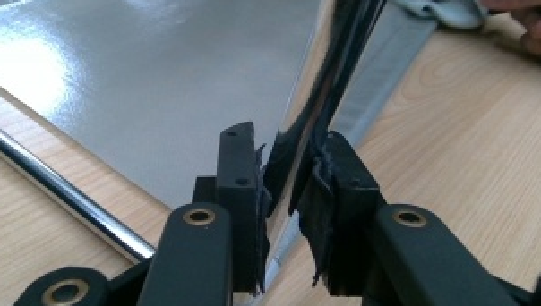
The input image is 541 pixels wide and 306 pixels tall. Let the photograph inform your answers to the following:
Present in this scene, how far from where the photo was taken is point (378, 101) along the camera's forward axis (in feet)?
0.907

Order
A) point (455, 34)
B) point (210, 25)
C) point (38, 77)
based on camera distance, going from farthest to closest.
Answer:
1. point (455, 34)
2. point (210, 25)
3. point (38, 77)

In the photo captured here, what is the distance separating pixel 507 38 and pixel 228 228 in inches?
17.43

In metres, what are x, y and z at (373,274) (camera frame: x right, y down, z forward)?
(0.020, 0.024, 0.077)

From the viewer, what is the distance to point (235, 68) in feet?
0.867

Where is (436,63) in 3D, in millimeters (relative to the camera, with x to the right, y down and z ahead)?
(138, -75, 337)

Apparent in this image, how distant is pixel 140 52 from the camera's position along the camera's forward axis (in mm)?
252

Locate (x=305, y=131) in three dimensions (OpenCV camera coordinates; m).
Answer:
(0.007, -0.005, 0.085)

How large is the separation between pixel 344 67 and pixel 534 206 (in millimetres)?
216

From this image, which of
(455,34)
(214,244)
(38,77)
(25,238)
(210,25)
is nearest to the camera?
(214,244)

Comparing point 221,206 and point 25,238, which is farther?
point 25,238

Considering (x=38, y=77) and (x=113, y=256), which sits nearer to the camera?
(x=113, y=256)

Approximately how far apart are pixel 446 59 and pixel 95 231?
315 millimetres

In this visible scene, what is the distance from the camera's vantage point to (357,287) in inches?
3.37

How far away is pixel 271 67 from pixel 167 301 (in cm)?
23.7

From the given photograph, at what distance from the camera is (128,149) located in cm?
19.3

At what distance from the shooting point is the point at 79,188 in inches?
6.72

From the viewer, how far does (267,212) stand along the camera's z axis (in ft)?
0.313

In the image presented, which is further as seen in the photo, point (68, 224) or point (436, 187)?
point (436, 187)

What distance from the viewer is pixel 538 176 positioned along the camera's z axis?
258 millimetres

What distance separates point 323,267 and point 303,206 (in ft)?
0.056

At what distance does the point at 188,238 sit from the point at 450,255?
0.043m

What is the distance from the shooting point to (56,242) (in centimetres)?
15.1
